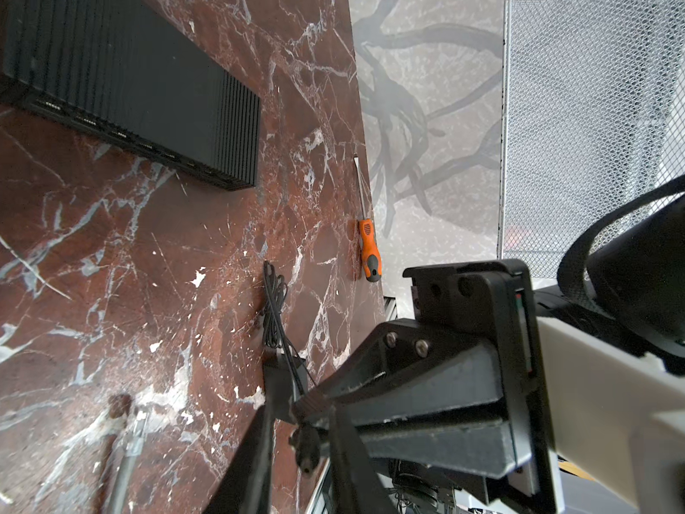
Give the along-axis distance from the fingertip plane to the switch at <132, 89>. Report lengths in mm. Roughly is fine. Say it as you would aloud.
One hundred two millimetres
Give the along-axis distance from the fingertip plane to the orange screwdriver at <370, 254>. Report lengths in mm. Roughly is fine. Say it as you would aloud.
Three hundred sixty-six millimetres
whats the distance to the plug at <305, 444> from the gripper fingers
Report lengths in mm. Roughly is fine. Say it as you would aloud.
Nine millimetres
The switch at <132, 89>, relative to the gripper: left side or right side?
Left
In order to align with the orange screwdriver at <370, 254>, should the arm translate left or right?
Right
Quick one: in the hand's frame, is the switch at <132, 89> up or down from the tool line, and how far? Report lengths in mm. Roughly is fine. Say it as you would aloud.
Up: ninety-three millimetres
